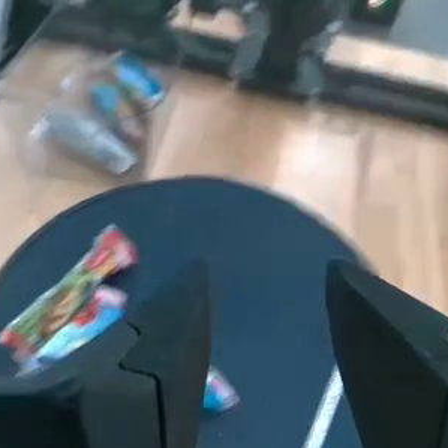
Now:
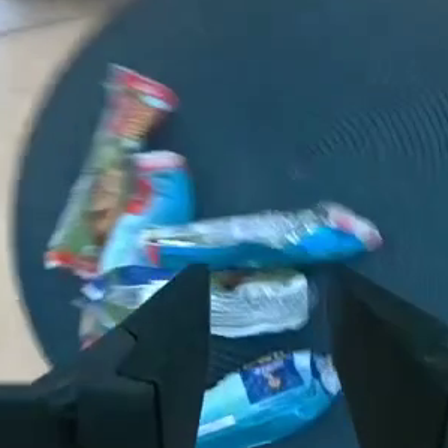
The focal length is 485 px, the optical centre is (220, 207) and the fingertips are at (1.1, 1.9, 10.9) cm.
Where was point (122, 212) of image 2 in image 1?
[69, 321]
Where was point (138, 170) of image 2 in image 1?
[93, 297]
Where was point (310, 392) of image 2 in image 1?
out of view
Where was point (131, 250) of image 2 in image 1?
[63, 348]
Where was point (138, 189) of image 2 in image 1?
[86, 310]
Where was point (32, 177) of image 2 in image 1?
[10, 278]
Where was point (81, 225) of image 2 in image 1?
[37, 320]
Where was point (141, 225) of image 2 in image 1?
[78, 334]
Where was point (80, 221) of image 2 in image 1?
[37, 317]
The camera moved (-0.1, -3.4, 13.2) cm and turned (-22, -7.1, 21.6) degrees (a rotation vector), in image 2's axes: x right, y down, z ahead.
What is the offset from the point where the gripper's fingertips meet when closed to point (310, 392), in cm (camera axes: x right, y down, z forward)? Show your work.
Match in image 1: out of view, so can't triangulate
Depth by eye ≈ 24.3 cm
Right of the camera = (x - centre x) × depth / focal length = (310 - 220) × 24.3 / 485 = 4.5 cm
Down from the camera = (y - centre y) × depth / focal length = (392 - 207) × 24.3 / 485 = 9.3 cm
From the fingertips = (right, down, depth) - fingertips = (4.5, 9.3, 24.3) - (1.1, 1.9, 10.9) = (3.4, 7.4, 13.4) cm
Would the fingertips close on that exact spot? no
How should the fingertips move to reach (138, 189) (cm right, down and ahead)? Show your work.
Match in image 1: (86, 310)
Lens distortion: small
Without the rotation = (86, 310) rotated by (22, 7.1, -21.6) degrees = (161, 155)
Parallax in y = 155 - 189 = -34 px
Pixels from centre = 155 - 207 = -52 px
Depth = (focal length × move down - pixels from centre × move ahead) / parallax = (485 × (-3.4) - (-52) × 13.2) / (-34) = (-1649 - (-686.4)) / (-34) = -962.6 / (-34) = 28.3 cm
Right of the camera = (x - centre x) × depth / focal length = (138 - 220) × 28.3 / 485 = -4.8 cm
Down from the camera = (y - centre y) × depth / focal length = (189 - 207) × 28.3 / 485 = -1.1 cm
From the fingertips = (right, down, depth) - fingertips = (-4.8, -1.1, 28.3) - (1.1, 1.9, 10.9) = (-5.9, -3.0, 17.4) cm
Would the fingertips close on that exact spot? no
